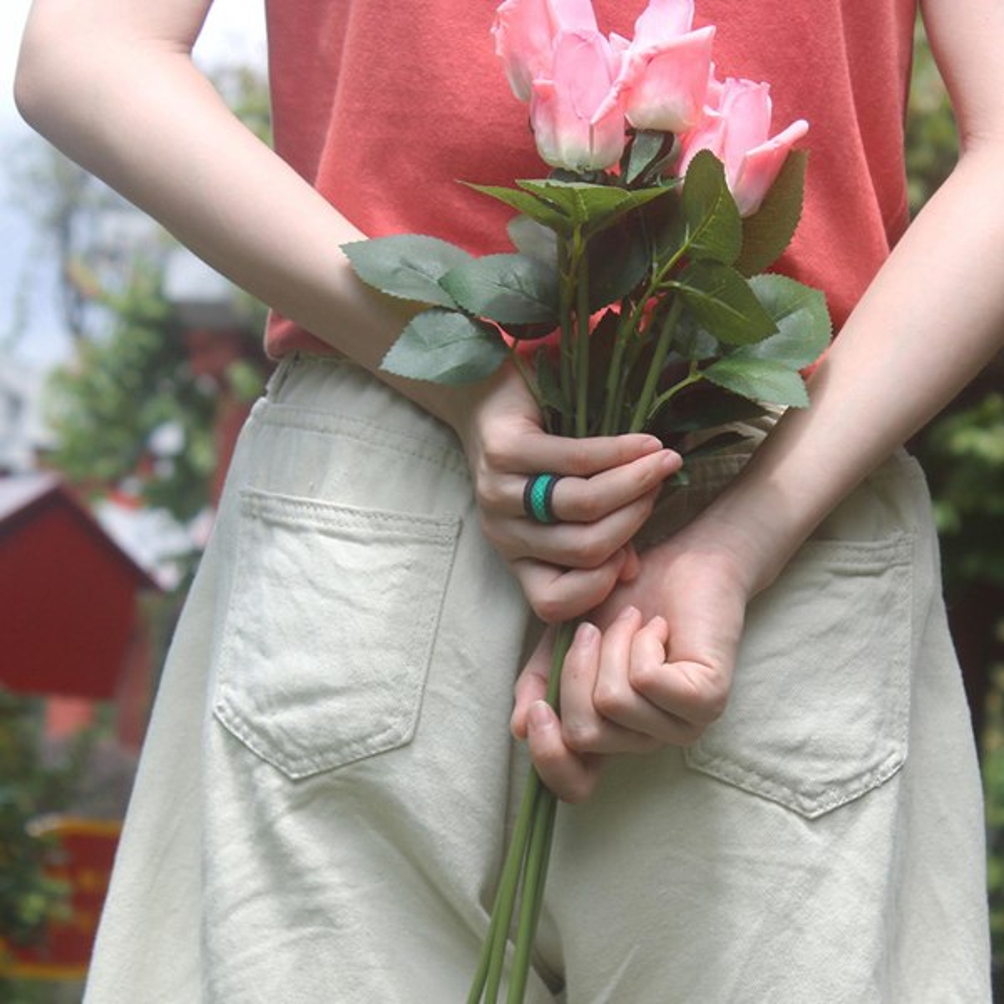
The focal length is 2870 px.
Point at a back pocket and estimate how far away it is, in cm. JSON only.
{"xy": [328, 628], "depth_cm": 146.3}
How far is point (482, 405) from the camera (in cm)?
144.5
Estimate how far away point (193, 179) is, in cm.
148.4
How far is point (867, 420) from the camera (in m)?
1.445
